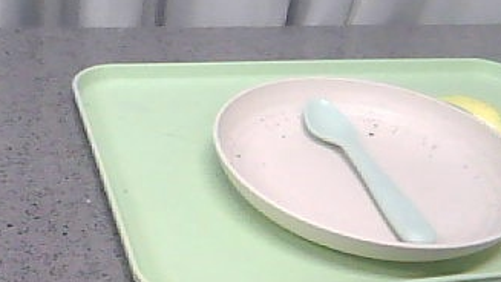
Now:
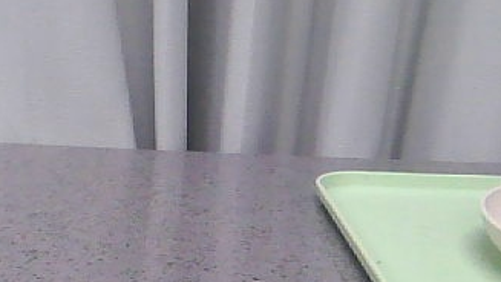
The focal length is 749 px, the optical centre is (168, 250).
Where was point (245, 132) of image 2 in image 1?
[3, 2]
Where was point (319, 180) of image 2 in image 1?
[76, 79]
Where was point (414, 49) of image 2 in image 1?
out of view
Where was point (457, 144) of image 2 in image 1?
[214, 8]
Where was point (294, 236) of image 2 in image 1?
[50, 157]
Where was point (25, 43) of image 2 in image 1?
out of view
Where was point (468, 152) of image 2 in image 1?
[224, 16]
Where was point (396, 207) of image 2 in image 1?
[149, 107]
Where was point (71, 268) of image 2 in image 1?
out of view
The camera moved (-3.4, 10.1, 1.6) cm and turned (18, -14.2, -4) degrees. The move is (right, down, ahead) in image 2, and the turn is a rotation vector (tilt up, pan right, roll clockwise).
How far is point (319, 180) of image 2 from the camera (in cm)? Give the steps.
Same point in image 1: (76, 79)
Lens distortion: small
Without the rotation = (76, 79) rotated by (-18, 14.2, 4) degrees = (268, 319)
Disparity in y = 319 - 180 = 139 px
Pixels from centre = 319 - 250 = 69 px
Depth = (focal length * move down - pixels from centre * move ahead) / disparity = (749 * 10.1 - 69 * 1.6) / 139 = (7564.9 - 110.4) / 139 = 7454.5 / 139 = 53.6 cm
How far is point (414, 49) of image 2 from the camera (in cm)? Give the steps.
Same point in image 1: out of view, so can't triangulate
Depth by eye ~ 65.9 cm
